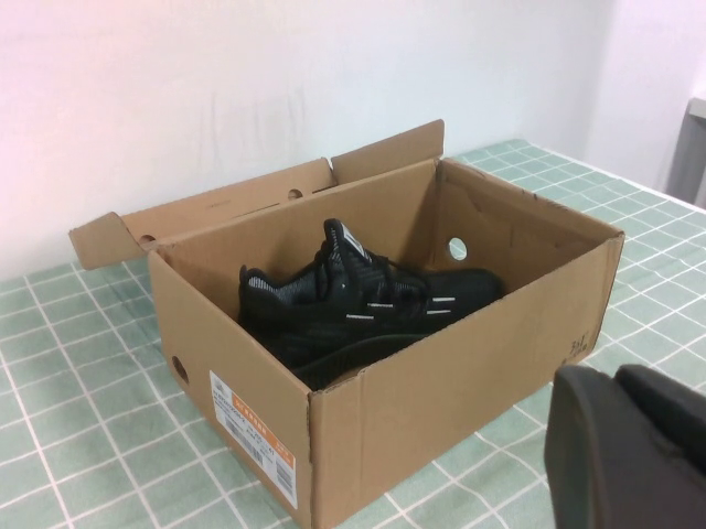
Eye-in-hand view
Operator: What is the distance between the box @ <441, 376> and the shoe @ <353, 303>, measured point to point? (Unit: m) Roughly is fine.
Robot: It's about 0.12 m.
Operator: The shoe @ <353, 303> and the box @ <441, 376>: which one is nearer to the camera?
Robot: The box, I think.
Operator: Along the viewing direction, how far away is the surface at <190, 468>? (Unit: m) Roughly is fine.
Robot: 0.49 m or so.
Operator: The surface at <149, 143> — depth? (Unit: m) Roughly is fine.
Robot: 0.74 m, roughly.
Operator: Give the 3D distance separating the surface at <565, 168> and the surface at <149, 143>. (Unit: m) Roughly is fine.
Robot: It's about 0.59 m.
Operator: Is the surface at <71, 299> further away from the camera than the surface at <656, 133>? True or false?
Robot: False
